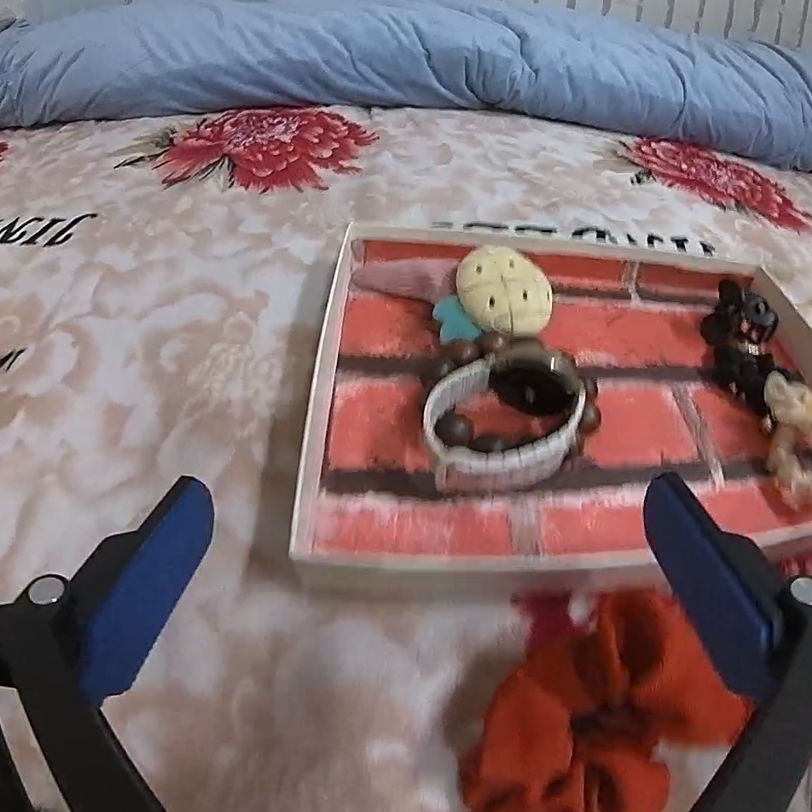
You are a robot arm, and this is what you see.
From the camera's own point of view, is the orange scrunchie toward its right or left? Right.
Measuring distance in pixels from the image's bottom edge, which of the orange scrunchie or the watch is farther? The watch.
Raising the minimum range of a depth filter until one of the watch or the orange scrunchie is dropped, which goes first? The orange scrunchie.
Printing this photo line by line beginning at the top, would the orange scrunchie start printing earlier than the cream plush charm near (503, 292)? No.
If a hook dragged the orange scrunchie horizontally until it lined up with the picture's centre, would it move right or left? Left.
